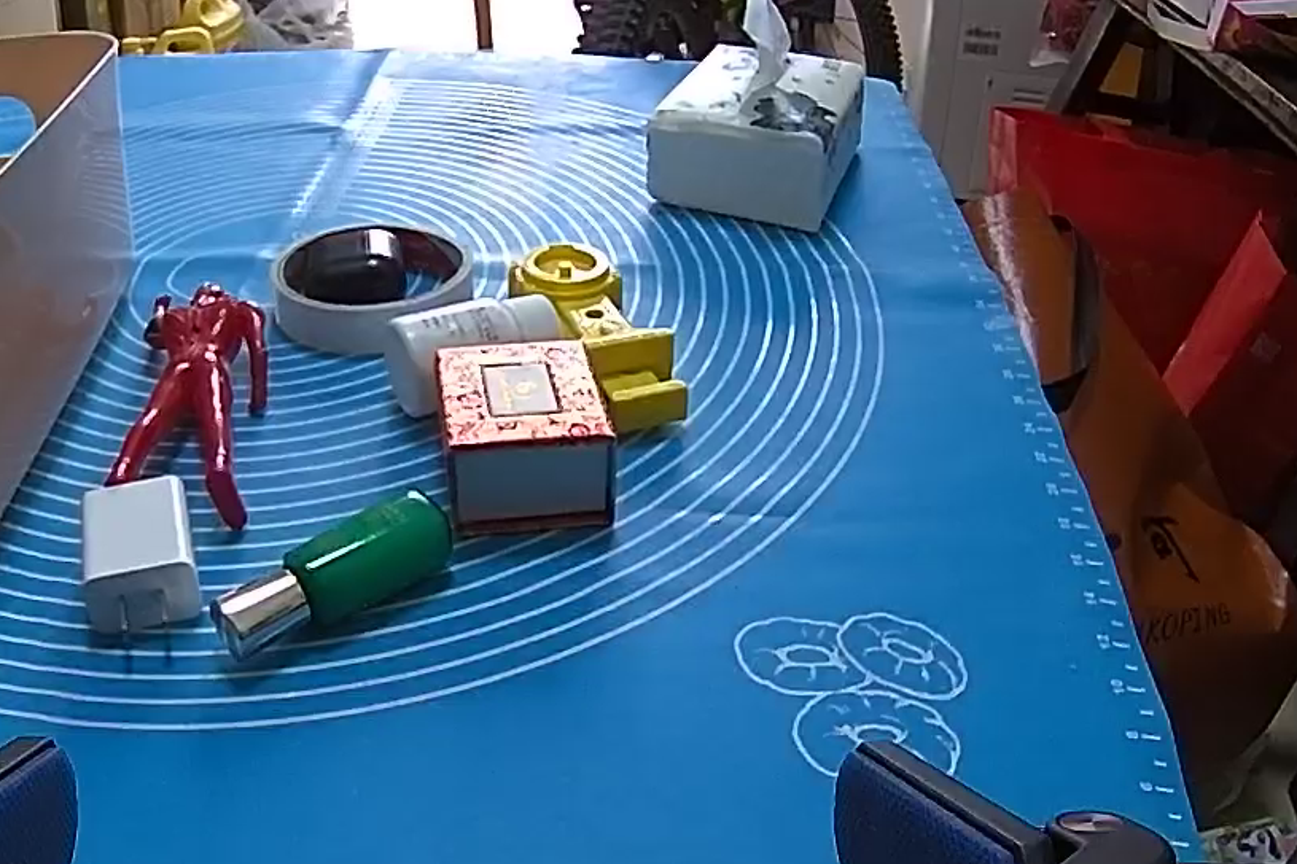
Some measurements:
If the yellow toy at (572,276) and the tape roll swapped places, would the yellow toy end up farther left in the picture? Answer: yes
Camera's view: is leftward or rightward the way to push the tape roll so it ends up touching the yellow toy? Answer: rightward
